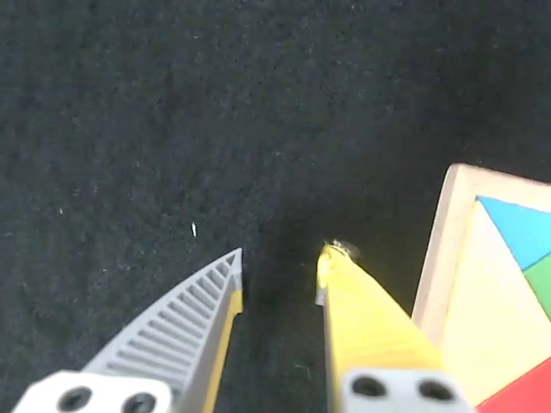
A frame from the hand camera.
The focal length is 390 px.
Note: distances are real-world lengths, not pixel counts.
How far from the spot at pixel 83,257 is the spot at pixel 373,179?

about 11.2 centimeters

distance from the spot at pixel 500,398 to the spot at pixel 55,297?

about 17.3 centimeters

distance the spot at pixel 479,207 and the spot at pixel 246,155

about 9.0 centimeters

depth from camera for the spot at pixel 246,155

about 14.6 centimeters

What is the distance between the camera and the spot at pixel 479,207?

about 14.8 centimeters

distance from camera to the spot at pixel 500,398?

about 15.1 centimeters

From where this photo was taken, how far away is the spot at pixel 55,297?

about 14.4 centimeters

